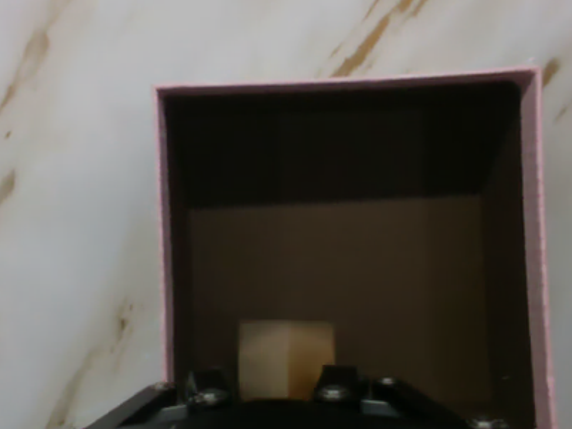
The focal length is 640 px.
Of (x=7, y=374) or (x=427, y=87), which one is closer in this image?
(x=427, y=87)

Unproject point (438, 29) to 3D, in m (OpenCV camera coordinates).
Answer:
(0.073, -0.089, 0.308)

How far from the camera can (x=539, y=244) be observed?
23.8cm

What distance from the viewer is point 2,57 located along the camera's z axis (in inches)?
12.07

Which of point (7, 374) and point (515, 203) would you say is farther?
point (7, 374)

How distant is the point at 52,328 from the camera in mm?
307

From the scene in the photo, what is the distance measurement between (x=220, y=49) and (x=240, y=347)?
14.1 cm

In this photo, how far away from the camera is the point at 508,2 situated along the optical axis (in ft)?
1.012

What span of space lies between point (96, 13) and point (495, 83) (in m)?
0.187

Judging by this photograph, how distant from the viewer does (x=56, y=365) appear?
307 mm

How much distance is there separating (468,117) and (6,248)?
22.7cm

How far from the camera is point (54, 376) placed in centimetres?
30.7

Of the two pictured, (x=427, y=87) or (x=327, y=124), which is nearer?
(x=427, y=87)

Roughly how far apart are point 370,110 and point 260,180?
6.2 centimetres

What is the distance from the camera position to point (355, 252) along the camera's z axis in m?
0.306

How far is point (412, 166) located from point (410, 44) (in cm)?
5.8

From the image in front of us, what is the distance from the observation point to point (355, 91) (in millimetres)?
254

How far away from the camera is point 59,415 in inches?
12.08

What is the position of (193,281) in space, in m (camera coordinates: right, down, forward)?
(-0.044, 0.032, 0.305)

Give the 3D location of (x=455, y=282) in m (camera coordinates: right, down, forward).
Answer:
(0.080, 0.032, 0.307)

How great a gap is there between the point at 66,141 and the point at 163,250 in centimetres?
10.1
